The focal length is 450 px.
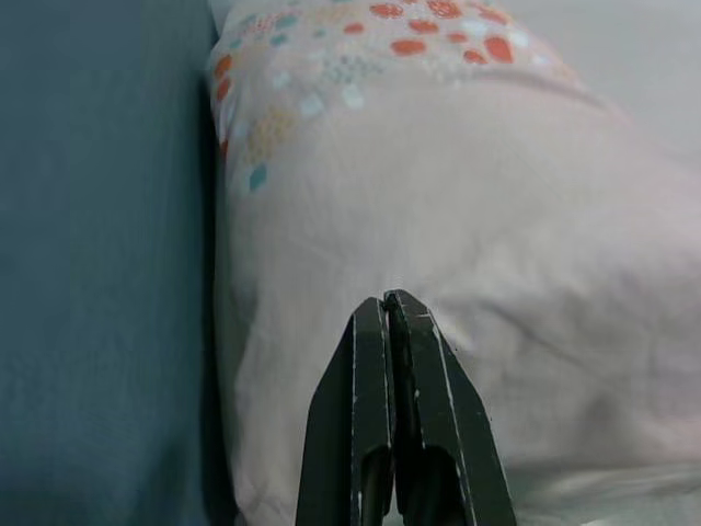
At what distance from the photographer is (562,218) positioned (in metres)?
0.268

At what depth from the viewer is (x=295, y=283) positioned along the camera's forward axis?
27.7 cm

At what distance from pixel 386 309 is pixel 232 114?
36.0 cm

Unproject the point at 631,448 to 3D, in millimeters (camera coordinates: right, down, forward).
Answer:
(178, 121, 288)

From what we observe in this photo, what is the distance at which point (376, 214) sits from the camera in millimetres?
284

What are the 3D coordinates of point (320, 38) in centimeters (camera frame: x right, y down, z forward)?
(-3.4, -20.9, 41.5)

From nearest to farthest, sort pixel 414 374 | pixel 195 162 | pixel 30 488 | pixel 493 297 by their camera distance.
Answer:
pixel 414 374 → pixel 30 488 → pixel 493 297 → pixel 195 162

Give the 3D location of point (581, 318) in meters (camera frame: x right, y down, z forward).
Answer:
(0.127, 0.032, 0.252)

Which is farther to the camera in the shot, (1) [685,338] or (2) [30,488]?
(1) [685,338]

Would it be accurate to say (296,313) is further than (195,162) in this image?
No

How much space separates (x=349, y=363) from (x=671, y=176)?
31.2 centimetres

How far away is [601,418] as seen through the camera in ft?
0.920

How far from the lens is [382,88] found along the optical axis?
14.04 inches

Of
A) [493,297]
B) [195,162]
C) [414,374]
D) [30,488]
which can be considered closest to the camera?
[414,374]

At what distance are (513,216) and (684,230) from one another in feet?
0.332

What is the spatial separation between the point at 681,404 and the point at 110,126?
403 mm

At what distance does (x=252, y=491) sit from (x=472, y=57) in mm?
372

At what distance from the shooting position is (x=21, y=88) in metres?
0.201

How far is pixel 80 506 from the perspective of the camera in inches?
7.79

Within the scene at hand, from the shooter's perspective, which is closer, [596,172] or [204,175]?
[596,172]

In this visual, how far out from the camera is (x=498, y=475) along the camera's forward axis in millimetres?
63

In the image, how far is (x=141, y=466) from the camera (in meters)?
0.258

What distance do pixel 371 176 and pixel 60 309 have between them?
194 mm
